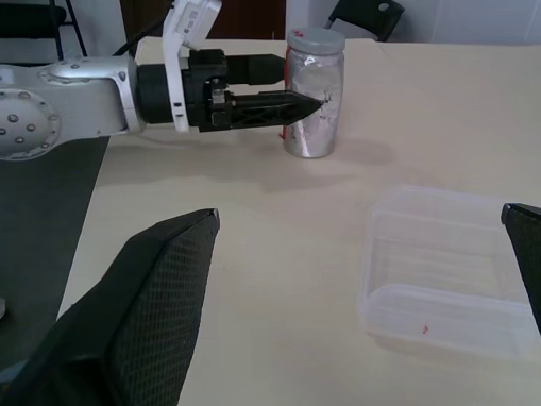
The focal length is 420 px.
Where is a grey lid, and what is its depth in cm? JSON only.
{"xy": [311, 40], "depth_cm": 33.7}
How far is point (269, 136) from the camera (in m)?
0.409
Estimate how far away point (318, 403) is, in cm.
20.2
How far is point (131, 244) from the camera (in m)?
0.073
